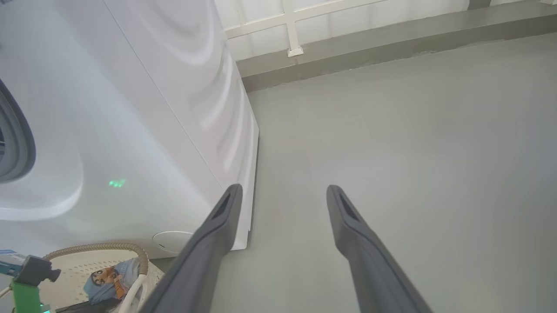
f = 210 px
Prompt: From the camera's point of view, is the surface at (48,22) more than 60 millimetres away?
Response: yes

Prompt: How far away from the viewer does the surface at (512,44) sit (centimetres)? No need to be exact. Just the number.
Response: 76

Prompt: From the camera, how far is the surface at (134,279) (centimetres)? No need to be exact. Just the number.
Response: 33

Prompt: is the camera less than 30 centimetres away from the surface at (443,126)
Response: no

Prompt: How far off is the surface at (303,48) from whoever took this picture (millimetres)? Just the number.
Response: 1030

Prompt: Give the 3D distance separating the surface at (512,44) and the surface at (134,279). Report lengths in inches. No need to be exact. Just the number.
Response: 54

